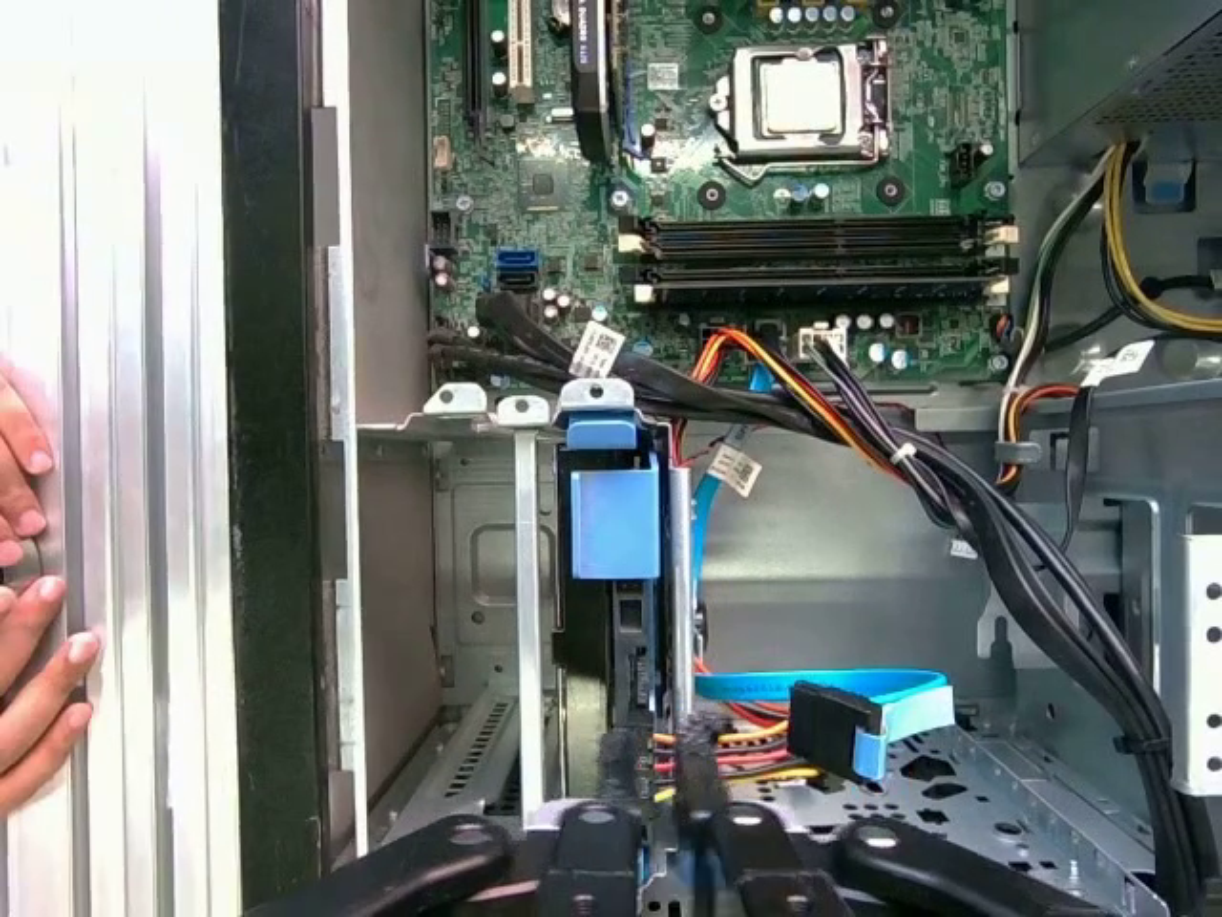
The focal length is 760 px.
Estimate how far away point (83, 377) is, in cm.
34.6
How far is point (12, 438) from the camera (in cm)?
33.6
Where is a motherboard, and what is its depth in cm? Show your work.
Location: (669, 170)
Edges: (430, 192), (1009, 192)
Size in the image = 1009 - 430 = 579 px
Physical size ≈ 24.4 cm
Distance from the camera = focal length · physical size / size in the image = 760 · 24.4 / 579 = 32.0 cm
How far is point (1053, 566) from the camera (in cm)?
23.3
